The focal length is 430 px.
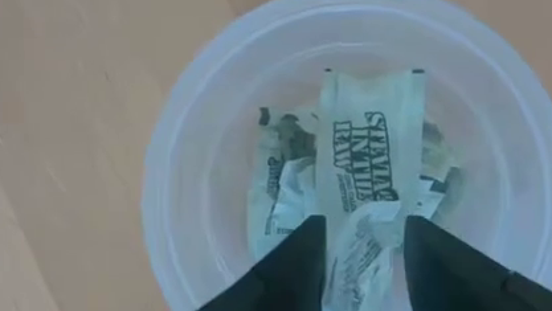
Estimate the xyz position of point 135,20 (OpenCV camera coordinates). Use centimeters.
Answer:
(-6.7, -6.5, 21.7)

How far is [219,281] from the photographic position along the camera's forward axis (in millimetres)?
119

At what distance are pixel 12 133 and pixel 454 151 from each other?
20.7 centimetres

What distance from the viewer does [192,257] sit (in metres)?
0.117

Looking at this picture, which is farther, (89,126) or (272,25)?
(89,126)

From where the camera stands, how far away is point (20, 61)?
0.226 m

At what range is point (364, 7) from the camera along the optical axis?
114 millimetres

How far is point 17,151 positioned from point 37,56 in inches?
1.89

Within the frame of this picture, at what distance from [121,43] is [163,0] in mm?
29

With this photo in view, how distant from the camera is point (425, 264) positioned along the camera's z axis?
0.277 feet

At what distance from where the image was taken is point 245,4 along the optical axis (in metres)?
0.207

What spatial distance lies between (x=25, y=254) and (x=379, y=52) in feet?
0.632

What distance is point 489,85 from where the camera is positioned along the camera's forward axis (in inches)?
4.28

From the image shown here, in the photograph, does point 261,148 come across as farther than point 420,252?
Yes

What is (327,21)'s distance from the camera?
0.118 meters

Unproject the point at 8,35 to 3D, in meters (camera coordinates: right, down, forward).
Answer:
(-0.133, -0.060, 0.229)

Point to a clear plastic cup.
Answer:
(519, 171)

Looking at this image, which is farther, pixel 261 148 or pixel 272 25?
pixel 261 148
